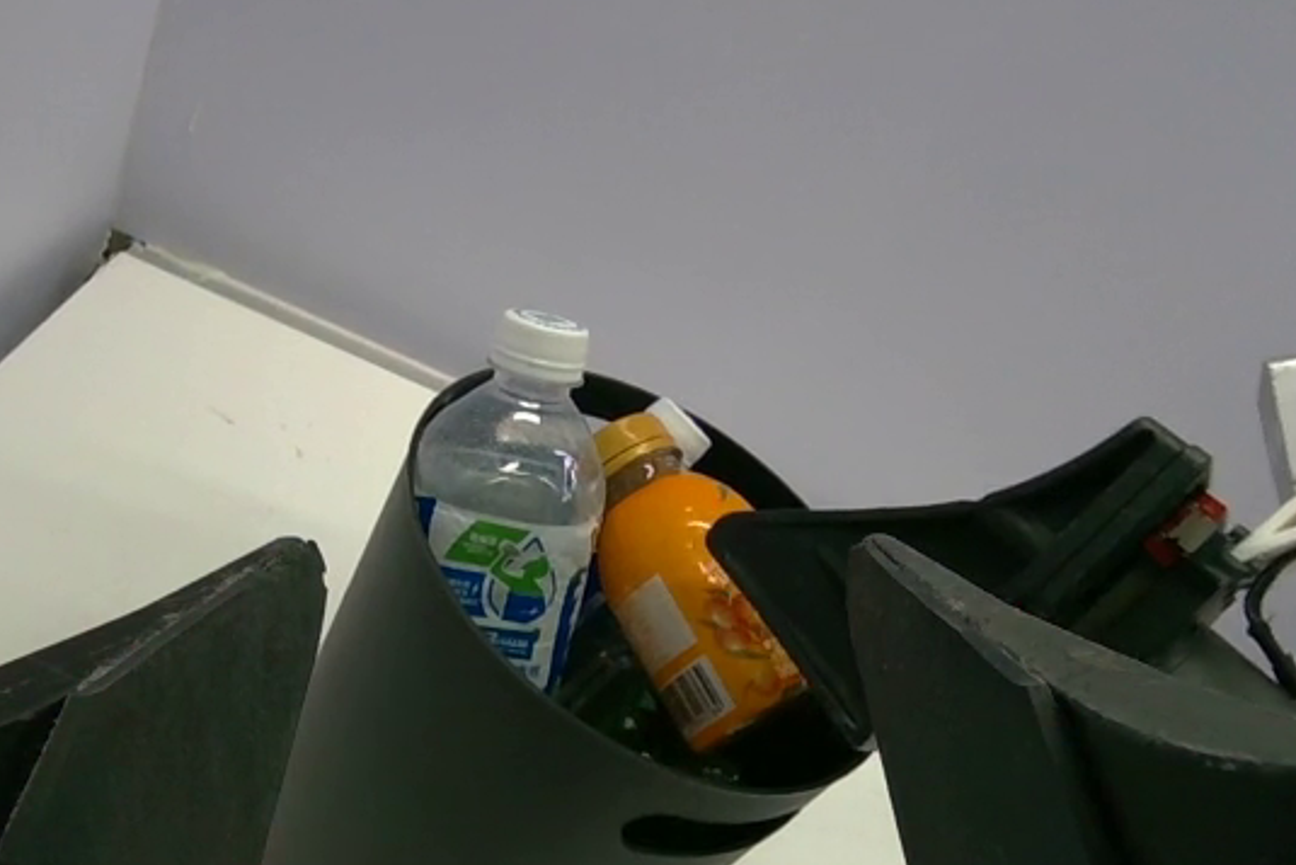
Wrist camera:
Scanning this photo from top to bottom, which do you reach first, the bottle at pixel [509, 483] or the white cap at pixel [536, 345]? the white cap
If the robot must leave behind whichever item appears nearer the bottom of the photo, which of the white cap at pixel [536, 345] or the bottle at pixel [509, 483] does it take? the white cap
